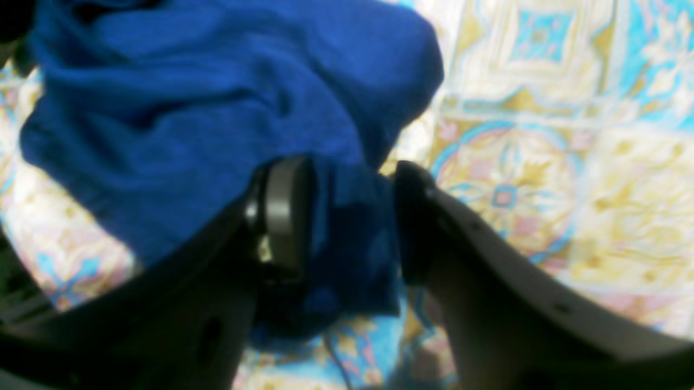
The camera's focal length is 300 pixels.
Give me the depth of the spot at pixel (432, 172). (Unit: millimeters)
170mm
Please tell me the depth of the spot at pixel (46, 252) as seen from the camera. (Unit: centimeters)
20.1cm
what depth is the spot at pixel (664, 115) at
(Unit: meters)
0.158m
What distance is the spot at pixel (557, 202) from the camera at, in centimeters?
16.7cm
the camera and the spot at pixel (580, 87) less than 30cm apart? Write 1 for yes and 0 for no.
1
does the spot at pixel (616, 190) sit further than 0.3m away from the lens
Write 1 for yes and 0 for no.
0
